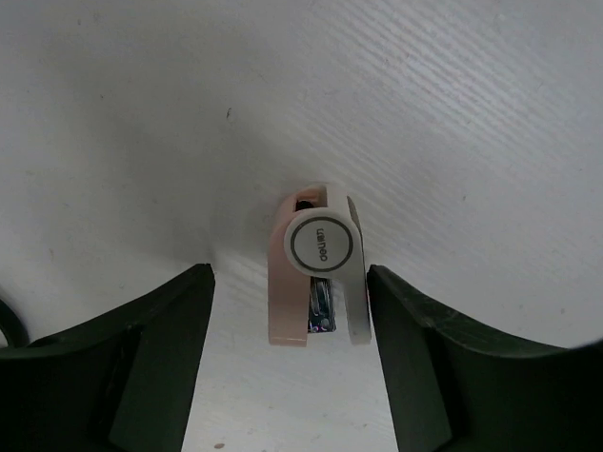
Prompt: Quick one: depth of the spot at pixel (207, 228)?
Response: 0.149 metres

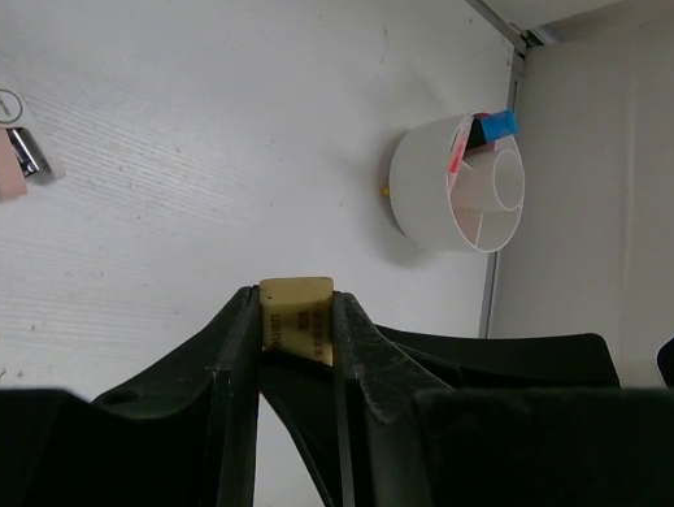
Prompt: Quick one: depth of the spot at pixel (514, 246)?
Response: 0.780 metres

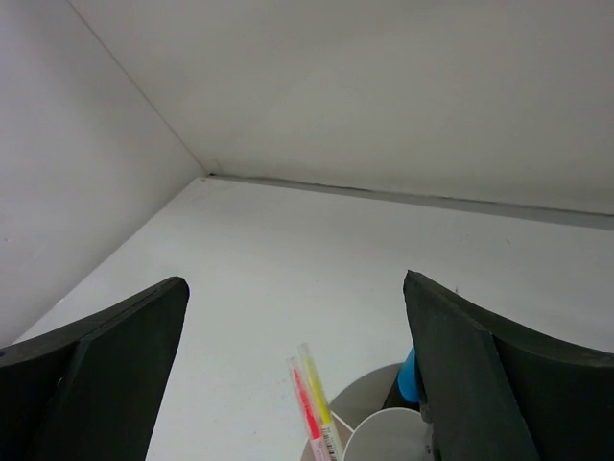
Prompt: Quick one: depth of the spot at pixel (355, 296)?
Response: 0.456 metres

